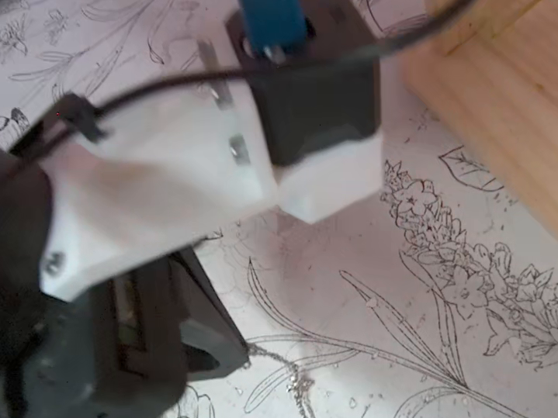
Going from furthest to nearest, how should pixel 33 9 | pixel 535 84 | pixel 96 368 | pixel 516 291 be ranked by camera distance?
pixel 33 9, pixel 535 84, pixel 516 291, pixel 96 368

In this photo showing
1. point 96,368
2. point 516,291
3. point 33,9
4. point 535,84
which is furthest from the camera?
point 33,9

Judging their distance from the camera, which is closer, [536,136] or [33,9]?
[536,136]

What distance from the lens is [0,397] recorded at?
0.132 metres

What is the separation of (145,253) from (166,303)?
0.023 meters

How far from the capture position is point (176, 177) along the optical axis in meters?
0.131

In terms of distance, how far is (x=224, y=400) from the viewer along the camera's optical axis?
27.2cm

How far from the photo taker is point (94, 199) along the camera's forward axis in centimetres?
13.1

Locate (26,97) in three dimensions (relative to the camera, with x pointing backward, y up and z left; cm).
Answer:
(-45.3, 8.1, 19.9)

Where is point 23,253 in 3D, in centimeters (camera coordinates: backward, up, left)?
(-13.1, -1.1, 6.0)

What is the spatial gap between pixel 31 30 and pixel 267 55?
0.433m

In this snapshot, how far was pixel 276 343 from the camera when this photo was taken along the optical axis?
27.1cm

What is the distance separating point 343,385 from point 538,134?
0.145m

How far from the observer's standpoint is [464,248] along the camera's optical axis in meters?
0.246

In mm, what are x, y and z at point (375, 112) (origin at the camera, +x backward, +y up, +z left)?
(-132, 22, -25)

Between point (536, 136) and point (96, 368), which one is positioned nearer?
point (96, 368)

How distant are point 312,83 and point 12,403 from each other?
10.1 cm

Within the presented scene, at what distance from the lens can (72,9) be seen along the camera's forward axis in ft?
1.547

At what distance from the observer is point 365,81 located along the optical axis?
124 mm

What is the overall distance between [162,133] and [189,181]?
0.012m

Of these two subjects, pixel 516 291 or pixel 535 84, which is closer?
pixel 516 291

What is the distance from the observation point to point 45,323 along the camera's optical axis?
0.133m

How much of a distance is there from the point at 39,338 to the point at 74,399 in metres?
0.023
